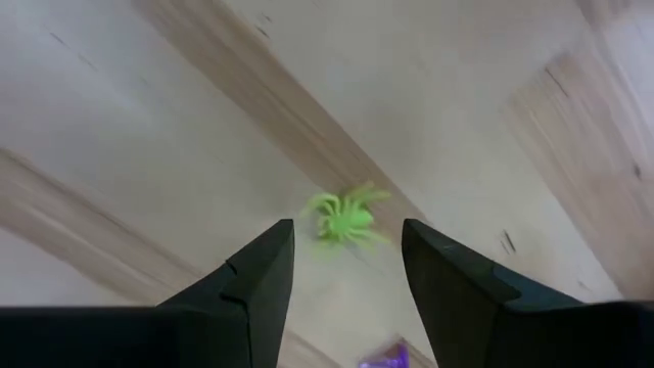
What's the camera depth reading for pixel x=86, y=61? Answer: 0.093 metres.
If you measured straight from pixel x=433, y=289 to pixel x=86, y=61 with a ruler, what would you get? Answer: 0.114 metres.
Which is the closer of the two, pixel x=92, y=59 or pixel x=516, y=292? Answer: Pixel x=516, y=292.
